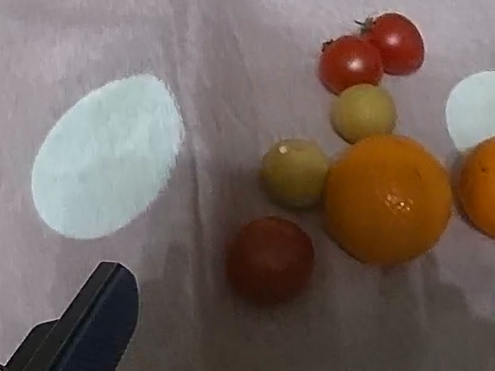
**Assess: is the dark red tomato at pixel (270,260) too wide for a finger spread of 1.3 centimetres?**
yep

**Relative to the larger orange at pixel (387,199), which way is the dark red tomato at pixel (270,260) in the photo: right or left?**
left

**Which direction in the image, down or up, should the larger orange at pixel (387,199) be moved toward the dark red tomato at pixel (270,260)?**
down

